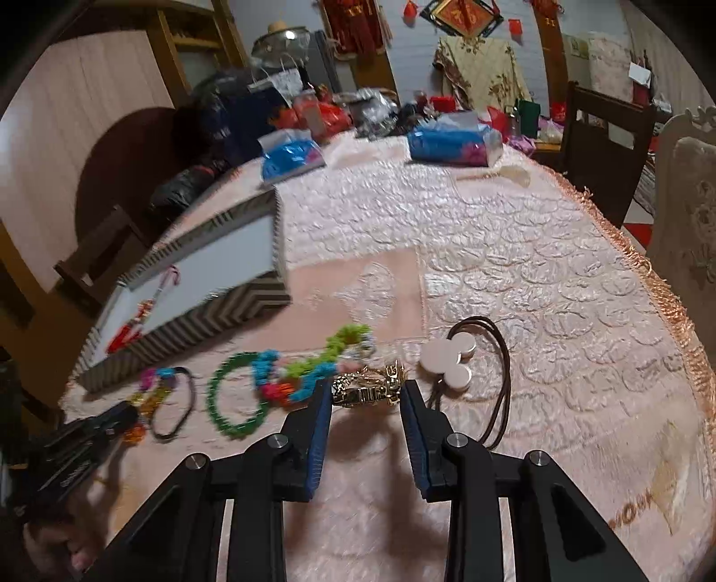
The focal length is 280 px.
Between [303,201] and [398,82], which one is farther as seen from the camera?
[398,82]

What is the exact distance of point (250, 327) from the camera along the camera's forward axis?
0.22m

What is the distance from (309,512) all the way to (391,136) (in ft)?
2.34

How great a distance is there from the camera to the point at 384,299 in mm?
201

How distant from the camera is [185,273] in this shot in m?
0.33

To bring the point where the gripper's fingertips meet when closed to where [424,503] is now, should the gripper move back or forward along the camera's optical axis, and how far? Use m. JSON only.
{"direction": "back", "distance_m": 0.022}

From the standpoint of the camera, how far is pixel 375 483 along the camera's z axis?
120 mm

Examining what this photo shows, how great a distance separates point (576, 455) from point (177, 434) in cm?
26.0

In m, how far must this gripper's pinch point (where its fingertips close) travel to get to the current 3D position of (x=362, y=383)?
0.006

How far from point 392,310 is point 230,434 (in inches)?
5.54

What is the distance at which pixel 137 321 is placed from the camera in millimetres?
289

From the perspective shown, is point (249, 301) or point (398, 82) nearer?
point (249, 301)

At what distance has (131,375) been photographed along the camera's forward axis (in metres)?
0.22

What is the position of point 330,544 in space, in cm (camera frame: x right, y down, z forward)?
(-1.4, 11.1, 10.1)

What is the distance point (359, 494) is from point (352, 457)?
21 millimetres

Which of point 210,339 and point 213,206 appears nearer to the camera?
point 210,339

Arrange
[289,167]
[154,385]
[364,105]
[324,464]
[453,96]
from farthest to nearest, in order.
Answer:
[453,96]
[364,105]
[289,167]
[154,385]
[324,464]

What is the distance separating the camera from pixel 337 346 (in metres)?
0.18

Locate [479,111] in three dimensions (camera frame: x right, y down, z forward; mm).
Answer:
(1168, -2016, 1948)

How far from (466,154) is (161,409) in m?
0.48

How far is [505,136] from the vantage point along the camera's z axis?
131.2 cm

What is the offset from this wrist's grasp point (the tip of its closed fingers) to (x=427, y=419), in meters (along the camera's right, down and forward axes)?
(0.022, -0.002, -0.042)

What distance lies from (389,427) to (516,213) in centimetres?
24.2

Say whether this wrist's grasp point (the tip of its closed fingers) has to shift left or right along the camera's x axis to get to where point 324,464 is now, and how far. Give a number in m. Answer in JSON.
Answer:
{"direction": "left", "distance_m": 0.020}

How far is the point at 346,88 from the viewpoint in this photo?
1.94m

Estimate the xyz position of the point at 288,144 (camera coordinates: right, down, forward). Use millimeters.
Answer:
(-147, -357, 474)

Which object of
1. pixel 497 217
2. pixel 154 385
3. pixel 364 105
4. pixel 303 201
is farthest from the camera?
pixel 364 105
